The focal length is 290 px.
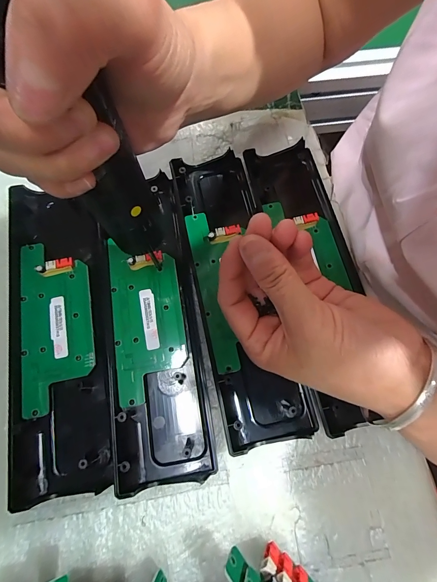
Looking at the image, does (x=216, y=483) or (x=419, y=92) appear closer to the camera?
(x=419, y=92)

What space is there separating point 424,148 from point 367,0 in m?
0.156

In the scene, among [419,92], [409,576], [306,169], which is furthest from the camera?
[306,169]

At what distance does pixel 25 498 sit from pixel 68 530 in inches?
1.49

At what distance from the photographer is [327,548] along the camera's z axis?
20.4cm

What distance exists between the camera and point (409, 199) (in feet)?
0.488

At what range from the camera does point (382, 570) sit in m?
0.196

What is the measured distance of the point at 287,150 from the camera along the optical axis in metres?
0.285

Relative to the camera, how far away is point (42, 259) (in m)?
0.243

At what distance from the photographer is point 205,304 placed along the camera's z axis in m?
0.240

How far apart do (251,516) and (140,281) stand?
0.193m

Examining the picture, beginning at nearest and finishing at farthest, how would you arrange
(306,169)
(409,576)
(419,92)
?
(419,92)
(409,576)
(306,169)

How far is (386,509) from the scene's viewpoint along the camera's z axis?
0.208 m

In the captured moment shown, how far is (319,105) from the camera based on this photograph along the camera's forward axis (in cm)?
37.0

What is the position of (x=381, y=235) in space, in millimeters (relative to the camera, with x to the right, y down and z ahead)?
(128, -44, 231)

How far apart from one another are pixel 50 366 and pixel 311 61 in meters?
0.324

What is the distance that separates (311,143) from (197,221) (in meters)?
0.154

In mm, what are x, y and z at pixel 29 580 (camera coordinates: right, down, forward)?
(-126, 193, 196)

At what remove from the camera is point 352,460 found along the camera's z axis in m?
0.218

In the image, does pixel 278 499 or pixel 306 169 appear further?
pixel 306 169

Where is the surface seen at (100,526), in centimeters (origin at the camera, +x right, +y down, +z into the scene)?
(-8.2, 16.3, 20.4)

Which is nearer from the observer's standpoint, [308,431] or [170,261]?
[308,431]

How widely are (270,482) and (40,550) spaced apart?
0.539 feet
